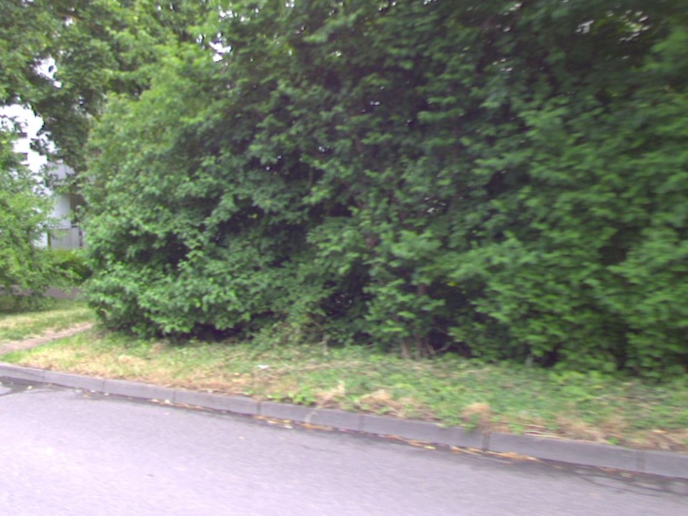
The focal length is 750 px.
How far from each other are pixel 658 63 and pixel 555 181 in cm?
131

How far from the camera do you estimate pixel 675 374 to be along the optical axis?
22.0ft

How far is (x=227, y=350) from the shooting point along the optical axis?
849 centimetres

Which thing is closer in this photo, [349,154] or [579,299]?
[579,299]

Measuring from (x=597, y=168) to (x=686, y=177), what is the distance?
2.01ft

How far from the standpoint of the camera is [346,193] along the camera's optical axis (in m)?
7.93

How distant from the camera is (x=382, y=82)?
23.2ft

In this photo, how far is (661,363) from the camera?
647 cm

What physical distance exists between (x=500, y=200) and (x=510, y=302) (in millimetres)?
1250

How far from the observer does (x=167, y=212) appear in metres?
8.63

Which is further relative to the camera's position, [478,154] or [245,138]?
[245,138]

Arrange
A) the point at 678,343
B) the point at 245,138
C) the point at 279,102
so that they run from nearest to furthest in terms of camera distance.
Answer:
the point at 678,343, the point at 279,102, the point at 245,138

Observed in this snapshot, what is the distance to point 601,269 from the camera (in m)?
6.27

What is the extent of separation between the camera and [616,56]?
6707 millimetres

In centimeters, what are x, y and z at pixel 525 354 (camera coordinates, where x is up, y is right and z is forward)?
(-87, 167, 720)

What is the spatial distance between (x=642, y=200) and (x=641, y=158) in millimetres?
311

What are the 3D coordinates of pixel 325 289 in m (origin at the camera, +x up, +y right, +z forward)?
(-0.33, -0.22, 8.21)

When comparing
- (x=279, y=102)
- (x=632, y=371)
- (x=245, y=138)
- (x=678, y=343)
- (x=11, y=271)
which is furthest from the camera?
(x=11, y=271)

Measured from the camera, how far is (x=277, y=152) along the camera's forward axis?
793 cm

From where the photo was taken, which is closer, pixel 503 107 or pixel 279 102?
pixel 503 107

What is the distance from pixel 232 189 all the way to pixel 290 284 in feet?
4.09

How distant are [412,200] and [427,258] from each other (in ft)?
4.65

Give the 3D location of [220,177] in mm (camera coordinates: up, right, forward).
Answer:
(886, -1399, 8312)
